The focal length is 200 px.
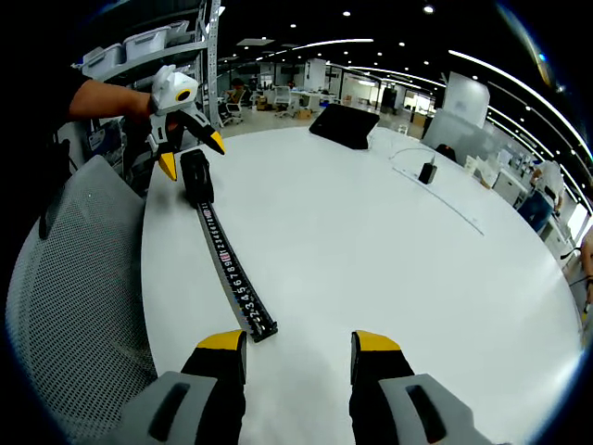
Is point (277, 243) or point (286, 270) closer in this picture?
point (286, 270)

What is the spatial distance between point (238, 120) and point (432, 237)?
395.8 centimetres

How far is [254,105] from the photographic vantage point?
12.709 feet

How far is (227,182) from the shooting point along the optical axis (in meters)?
0.355

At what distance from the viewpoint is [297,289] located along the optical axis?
203 mm

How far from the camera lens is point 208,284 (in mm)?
198

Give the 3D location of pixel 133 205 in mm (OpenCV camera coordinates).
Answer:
(-330, -60, 288)

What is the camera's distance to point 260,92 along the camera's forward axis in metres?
3.779

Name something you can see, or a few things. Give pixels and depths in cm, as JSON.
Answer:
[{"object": "case", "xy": [196, 177], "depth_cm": 28.0}, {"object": "blade", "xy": [227, 269], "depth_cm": 20.4}]

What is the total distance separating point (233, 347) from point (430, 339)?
20.1cm

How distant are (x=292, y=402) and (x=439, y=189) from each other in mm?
548

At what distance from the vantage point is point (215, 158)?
0.443 meters

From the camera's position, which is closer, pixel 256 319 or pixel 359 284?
pixel 256 319

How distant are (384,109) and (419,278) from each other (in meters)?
5.866

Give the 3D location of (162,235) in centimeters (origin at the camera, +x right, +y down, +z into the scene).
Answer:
(-20.5, 0.1, 24.6)

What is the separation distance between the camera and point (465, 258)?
24.5 cm

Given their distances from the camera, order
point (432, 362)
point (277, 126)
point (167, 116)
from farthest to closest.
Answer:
point (277, 126)
point (167, 116)
point (432, 362)

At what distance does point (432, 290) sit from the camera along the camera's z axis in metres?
0.203
